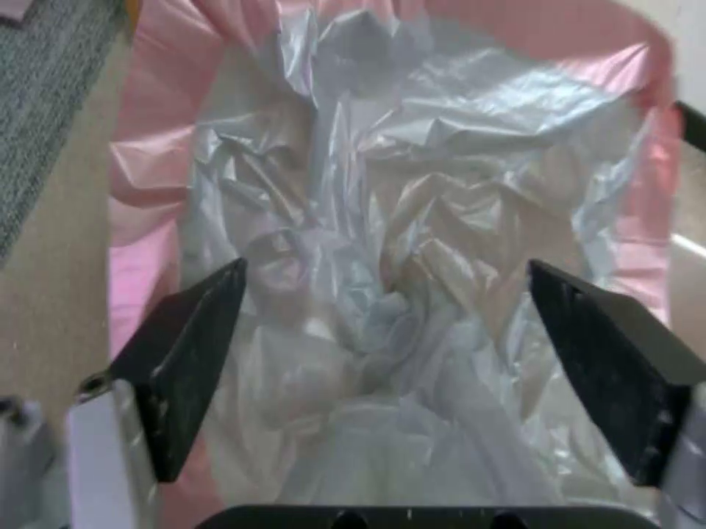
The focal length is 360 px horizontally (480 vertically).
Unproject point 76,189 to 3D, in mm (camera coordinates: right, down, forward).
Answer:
(-300, -60, 379)

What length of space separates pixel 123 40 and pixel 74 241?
0.21 m

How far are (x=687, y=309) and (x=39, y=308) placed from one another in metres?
0.95

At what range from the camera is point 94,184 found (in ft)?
1.27

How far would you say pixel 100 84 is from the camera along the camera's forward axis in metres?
0.42

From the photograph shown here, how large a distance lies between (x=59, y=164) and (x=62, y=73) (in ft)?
0.30

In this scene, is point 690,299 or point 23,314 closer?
point 23,314

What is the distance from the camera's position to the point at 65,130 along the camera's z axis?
392 mm

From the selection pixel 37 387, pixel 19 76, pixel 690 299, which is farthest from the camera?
pixel 690 299

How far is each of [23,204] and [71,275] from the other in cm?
7.6

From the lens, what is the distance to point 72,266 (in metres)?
0.36

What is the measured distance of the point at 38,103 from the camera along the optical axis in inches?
15.43

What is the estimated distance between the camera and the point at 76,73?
1.357 feet

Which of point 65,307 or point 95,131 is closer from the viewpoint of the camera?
point 65,307

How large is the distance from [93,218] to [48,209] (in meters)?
0.04

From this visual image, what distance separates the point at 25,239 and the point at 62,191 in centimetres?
4.9

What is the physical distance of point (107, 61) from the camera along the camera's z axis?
0.43m

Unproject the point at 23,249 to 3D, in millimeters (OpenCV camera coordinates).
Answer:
(-328, -11, 348)

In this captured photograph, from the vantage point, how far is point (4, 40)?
398mm

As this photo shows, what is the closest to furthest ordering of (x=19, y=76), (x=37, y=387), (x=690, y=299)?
(x=37, y=387)
(x=19, y=76)
(x=690, y=299)

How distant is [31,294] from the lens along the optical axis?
0.34 metres

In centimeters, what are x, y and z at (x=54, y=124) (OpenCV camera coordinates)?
(-33.4, -11.6, 39.1)
